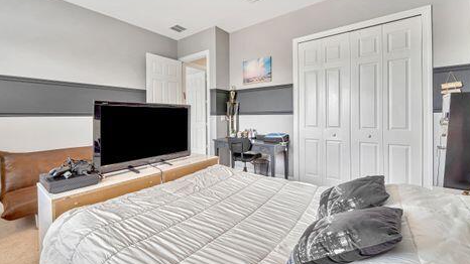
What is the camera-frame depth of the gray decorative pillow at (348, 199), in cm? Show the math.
Edge pixels: (317, 209), (389, 194)
Actual span across the line of sight: about 39.2 cm
Span in the image = sqrt((389 - 317)^2 + (209 - 194)^2) = 74 px
Focal length: about 210 px
Distance from the camera = focal length * actual span / span in the image = 210 * 39.2 / 74 = 111.2 cm
